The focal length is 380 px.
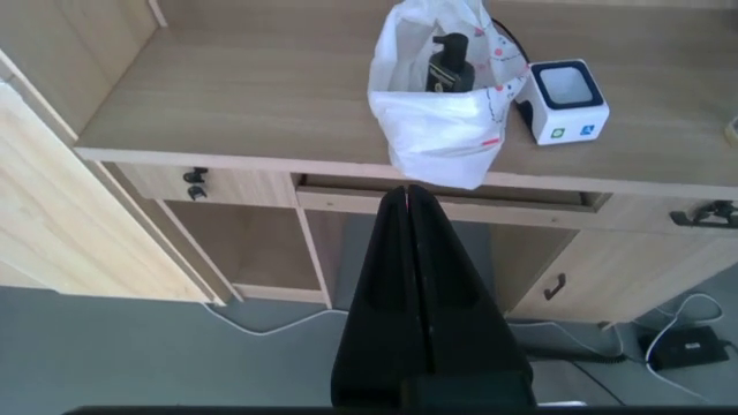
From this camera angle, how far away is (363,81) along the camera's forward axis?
648 mm

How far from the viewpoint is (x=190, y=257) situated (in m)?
0.907

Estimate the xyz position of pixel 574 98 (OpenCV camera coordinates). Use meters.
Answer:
(0.294, -0.162, 0.538)

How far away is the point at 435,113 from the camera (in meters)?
0.469

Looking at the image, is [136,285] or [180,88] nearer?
[180,88]

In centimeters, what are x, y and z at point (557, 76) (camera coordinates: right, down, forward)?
(27.9, -19.9, 55.6)

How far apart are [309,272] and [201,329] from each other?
0.367m

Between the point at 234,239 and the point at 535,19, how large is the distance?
883mm

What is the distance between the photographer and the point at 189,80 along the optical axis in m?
0.654

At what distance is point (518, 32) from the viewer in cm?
73.3

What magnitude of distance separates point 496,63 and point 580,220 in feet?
0.960

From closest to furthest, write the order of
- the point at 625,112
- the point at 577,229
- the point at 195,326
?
the point at 625,112
the point at 577,229
the point at 195,326

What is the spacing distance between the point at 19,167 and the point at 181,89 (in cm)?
29.2

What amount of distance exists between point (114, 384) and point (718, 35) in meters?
1.594

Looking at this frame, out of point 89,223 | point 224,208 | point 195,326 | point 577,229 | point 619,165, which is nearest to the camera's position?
point 619,165

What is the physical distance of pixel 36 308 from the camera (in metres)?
1.165

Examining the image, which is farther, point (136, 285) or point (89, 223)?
point (136, 285)

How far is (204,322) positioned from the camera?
113.5 centimetres

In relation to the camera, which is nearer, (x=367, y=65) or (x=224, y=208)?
(x=367, y=65)

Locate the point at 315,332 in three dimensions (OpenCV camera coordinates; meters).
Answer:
(-0.146, 0.344, 1.113)

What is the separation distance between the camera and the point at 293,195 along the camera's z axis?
0.642 metres

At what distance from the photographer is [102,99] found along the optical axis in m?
0.623

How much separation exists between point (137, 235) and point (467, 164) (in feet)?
2.211
